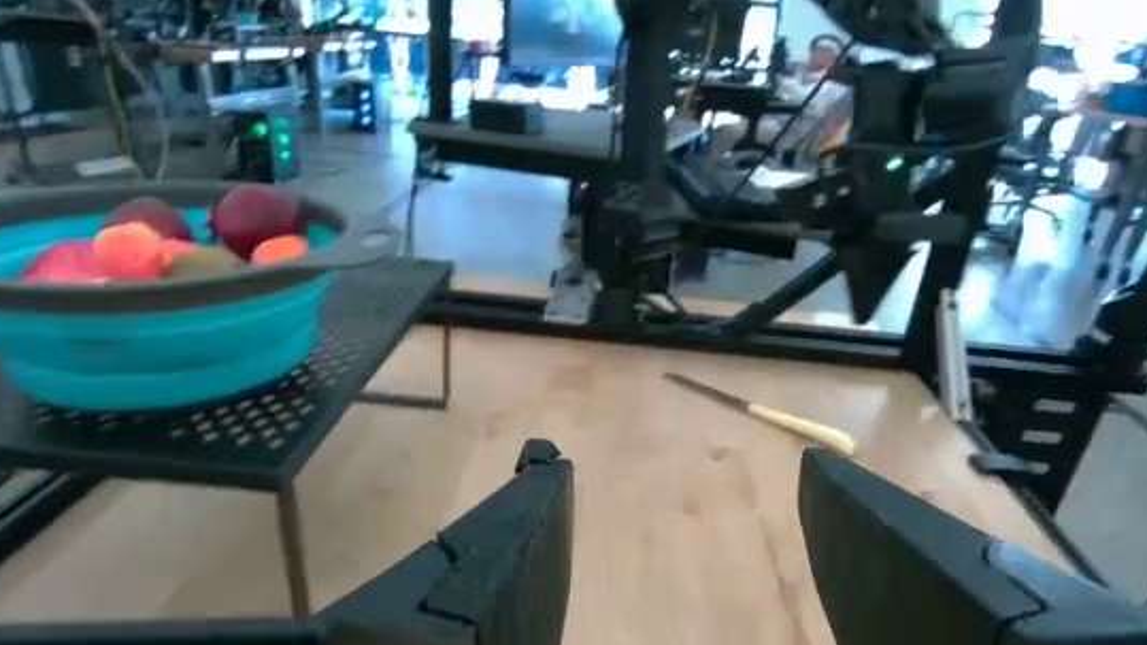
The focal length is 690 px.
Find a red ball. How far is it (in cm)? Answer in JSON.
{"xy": [258, 216], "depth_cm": 39.2}
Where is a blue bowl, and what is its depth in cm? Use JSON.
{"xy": [154, 345], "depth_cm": 29.7}
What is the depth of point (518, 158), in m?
1.194
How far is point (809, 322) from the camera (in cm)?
88.3
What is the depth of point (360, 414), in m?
0.609
